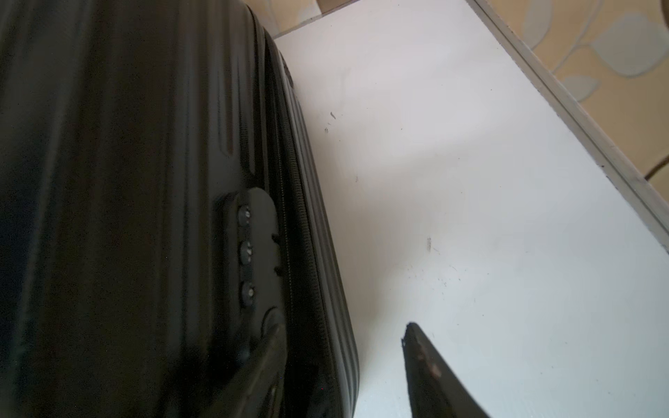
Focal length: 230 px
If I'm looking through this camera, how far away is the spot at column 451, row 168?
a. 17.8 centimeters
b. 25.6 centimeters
b. 25.6 centimeters
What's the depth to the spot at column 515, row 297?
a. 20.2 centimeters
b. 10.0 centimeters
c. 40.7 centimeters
a. 20.2 centimeters
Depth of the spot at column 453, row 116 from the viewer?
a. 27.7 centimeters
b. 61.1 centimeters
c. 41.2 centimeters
a. 27.7 centimeters
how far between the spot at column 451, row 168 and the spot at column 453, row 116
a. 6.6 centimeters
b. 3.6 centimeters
a. 6.6 centimeters
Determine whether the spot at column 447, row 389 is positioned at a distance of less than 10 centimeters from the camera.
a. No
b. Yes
b. Yes
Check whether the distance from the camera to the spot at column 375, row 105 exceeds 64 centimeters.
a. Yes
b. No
b. No
